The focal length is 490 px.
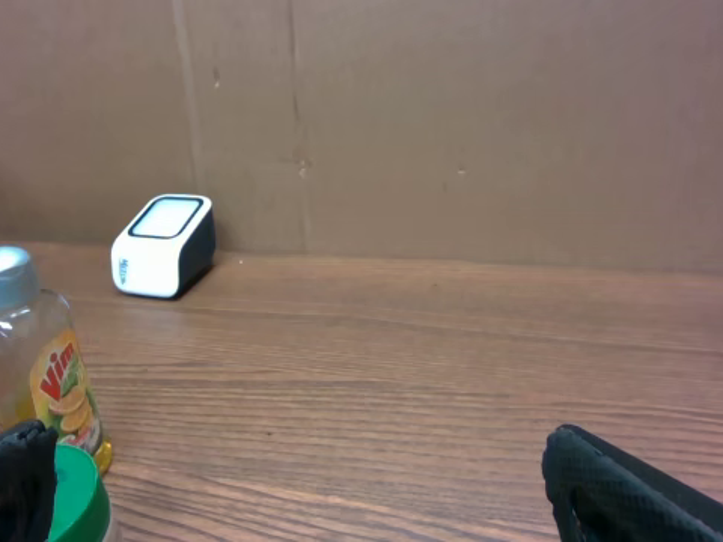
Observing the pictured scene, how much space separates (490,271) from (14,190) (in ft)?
2.295

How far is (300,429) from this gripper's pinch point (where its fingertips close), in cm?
27.9

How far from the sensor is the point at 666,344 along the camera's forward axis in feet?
1.526

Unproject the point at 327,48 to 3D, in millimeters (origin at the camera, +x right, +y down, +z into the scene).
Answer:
(-39, -252, 551)

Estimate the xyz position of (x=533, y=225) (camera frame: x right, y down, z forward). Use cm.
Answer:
(20.2, -5.5, 60.2)

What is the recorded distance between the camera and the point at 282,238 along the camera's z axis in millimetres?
657

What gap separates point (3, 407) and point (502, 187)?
20.65 inches

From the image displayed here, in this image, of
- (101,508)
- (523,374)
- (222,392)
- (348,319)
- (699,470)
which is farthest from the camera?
(348,319)

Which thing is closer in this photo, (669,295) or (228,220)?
(669,295)

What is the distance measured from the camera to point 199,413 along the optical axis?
1.223 ft

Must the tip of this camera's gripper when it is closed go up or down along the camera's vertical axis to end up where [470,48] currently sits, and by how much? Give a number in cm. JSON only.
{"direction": "up", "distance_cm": 27.2}

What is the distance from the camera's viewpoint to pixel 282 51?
55.8 cm

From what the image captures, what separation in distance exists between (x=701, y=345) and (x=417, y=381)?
10.24 inches

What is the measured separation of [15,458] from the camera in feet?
0.251

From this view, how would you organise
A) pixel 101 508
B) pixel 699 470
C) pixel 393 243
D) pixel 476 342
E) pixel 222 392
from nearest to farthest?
pixel 101 508, pixel 699 470, pixel 222 392, pixel 476 342, pixel 393 243

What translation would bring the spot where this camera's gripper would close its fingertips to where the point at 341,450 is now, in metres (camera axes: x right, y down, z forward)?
(-0.005, 0.091, 0.247)

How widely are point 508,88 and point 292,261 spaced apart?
0.323 meters

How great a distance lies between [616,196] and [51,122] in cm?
72.9

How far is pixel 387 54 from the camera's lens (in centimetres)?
54.6

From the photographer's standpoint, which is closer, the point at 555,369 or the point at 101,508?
the point at 101,508

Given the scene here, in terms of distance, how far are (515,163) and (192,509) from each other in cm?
48.1

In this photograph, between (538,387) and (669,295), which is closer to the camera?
(538,387)

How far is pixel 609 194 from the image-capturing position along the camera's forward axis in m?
0.576

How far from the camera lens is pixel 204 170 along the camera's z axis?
2.076 ft

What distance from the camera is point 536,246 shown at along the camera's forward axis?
2.007 ft

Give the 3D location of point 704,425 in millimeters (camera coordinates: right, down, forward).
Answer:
(242, 110, 371)

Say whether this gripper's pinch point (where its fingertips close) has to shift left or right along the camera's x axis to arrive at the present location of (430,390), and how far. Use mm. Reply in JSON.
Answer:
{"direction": "right", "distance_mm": 64}
